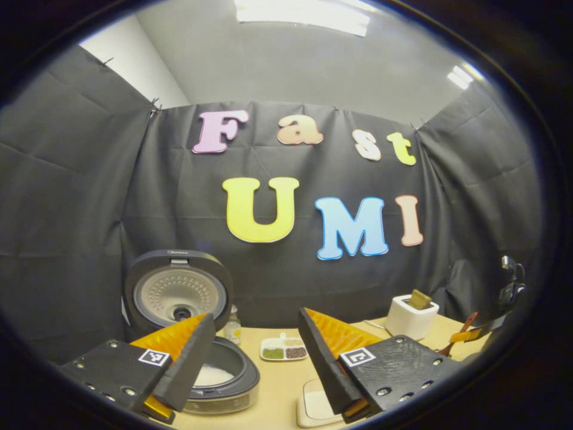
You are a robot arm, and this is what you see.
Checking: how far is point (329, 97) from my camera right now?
It's 2.15 metres away.

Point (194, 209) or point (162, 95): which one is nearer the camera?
Point (194, 209), I think.

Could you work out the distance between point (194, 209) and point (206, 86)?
Looks like 2.41 metres.

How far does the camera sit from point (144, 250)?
Its depth is about 0.72 metres.

